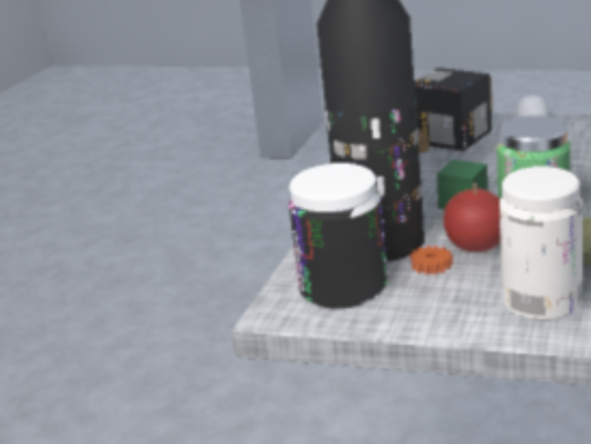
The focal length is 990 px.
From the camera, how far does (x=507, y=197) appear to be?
81.3cm

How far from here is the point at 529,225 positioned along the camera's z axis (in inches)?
31.57

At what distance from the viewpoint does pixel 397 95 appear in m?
0.91

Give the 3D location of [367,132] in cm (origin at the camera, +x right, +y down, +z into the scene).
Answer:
(6.7, -8.3, 91.5)

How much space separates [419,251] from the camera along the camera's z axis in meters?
0.96

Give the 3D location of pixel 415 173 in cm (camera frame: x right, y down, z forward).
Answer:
(11.6, -4.7, 95.3)

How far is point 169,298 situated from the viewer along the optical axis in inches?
107.34

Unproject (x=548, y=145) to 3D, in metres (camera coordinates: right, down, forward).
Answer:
(0.242, -0.073, 0.928)

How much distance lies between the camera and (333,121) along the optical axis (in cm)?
93.2

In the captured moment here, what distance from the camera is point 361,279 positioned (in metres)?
0.89

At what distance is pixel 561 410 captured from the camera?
6.819 feet

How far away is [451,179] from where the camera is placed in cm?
104.2
